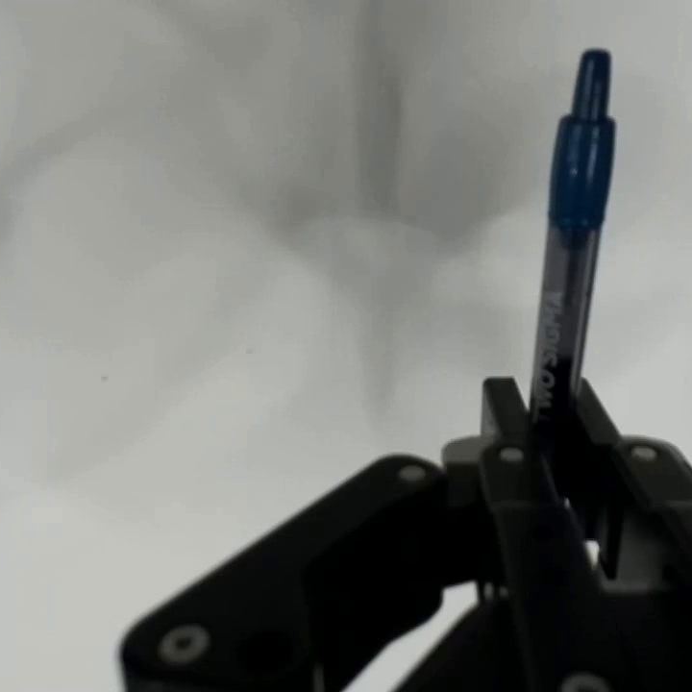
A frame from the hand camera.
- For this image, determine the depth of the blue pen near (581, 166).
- 13.4cm
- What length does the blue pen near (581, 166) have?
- 7.9cm
